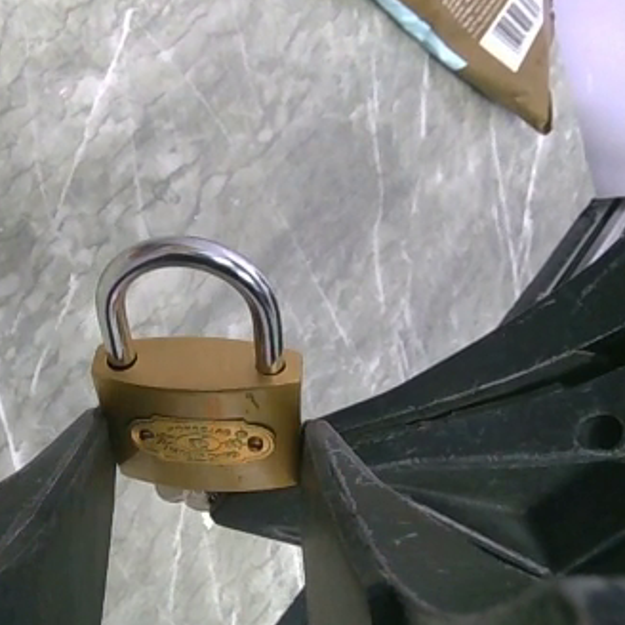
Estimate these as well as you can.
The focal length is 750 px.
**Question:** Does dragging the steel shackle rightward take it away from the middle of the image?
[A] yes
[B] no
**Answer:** [B] no

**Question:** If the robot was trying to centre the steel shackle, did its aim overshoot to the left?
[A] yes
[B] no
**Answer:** [B] no

